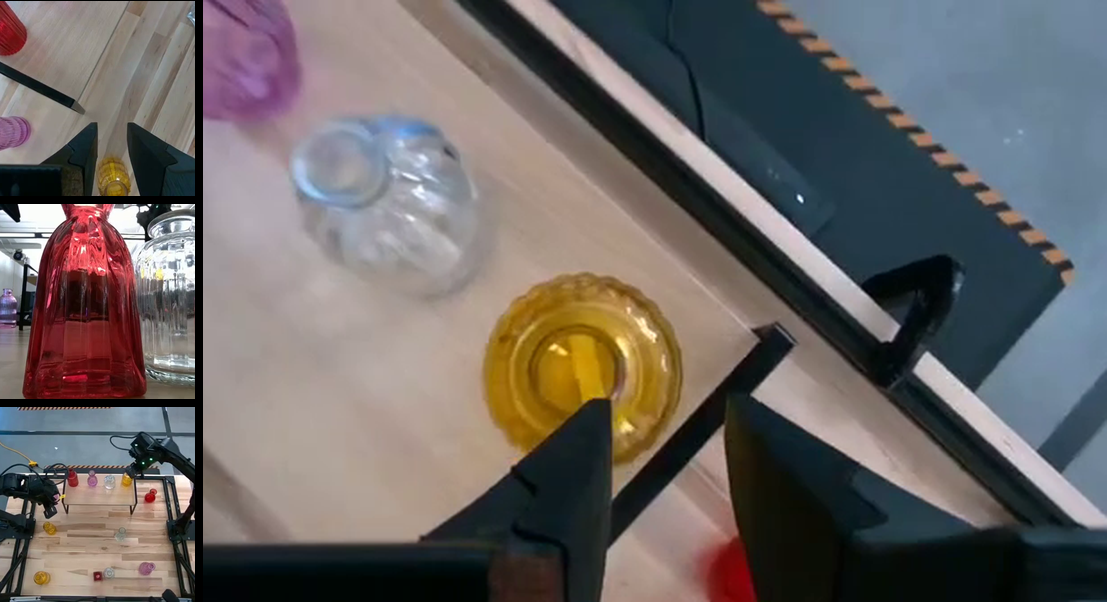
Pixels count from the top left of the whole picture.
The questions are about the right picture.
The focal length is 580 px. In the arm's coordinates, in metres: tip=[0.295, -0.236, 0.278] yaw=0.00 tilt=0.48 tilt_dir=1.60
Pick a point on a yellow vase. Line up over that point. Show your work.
Yellow vase: at (576, 365)
Going straight down, the gripper lands at: (655, 411)
Gap right in the image ~ -0.023 m
Gap up in the image ~ 0.014 m
Image right, in the arm's axes = (cos(yaw), sin(yaw)) = (cos(0.00), sin(0.00)) = (1.000, 0.000)
Image up, in the arm's axes = (-sin(yaw), cos(yaw)) = (0.000, 1.000)
Move = gap right * image right + gap up * image up = -0.023 * (1.000, 0.000) + 0.014 * (0.000, 1.000) = (-0.023, 0.014) m
Target = tip + move = (0.295, -0.236) + (-0.023, 0.014) = (0.272, -0.222) m
Length of the move = sqrt((-0.023)**2 + 0.014**2) = 0.027 m
Lined up before moving (within 0.02 m)? 0.027 >= 0.02, so no
